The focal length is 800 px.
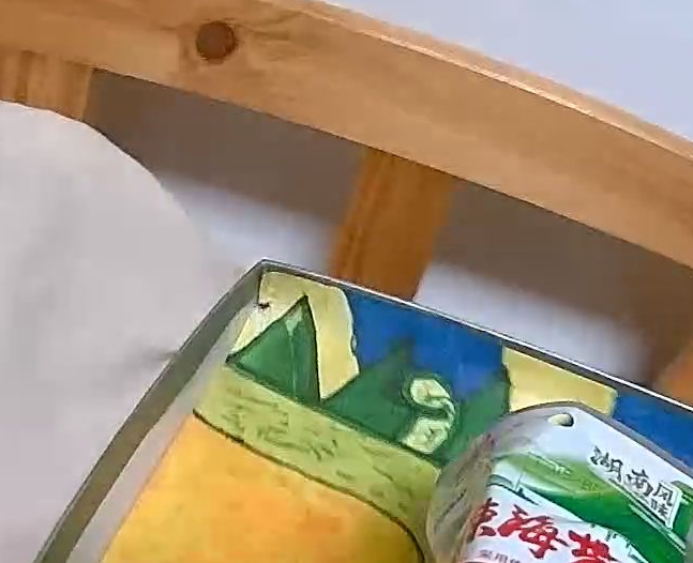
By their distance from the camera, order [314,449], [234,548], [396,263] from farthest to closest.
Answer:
[396,263] > [314,449] > [234,548]

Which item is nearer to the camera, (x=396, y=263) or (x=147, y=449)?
(x=147, y=449)

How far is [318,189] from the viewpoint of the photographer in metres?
0.388

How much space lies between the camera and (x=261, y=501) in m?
0.304

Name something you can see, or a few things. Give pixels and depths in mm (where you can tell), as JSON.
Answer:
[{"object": "painted tray", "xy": [113, 488], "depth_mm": 279}, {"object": "green-and-white snack packet", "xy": [562, 552]}]

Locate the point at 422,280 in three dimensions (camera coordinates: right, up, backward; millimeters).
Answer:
(38, 0, -395)

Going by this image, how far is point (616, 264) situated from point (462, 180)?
0.296ft

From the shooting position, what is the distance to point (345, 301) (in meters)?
0.363

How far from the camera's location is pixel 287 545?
0.290 meters

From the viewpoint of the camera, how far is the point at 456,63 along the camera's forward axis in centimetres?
34.1

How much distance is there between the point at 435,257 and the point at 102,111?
184 mm

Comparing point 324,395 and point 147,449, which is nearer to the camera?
point 147,449

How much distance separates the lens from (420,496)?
0.314 meters

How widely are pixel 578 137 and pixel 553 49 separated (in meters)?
0.077

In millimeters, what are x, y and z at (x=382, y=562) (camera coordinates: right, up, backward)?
(12, -106, -289)

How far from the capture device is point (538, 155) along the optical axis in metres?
0.351

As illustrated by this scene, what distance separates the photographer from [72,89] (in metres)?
0.372

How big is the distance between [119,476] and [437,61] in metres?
0.215
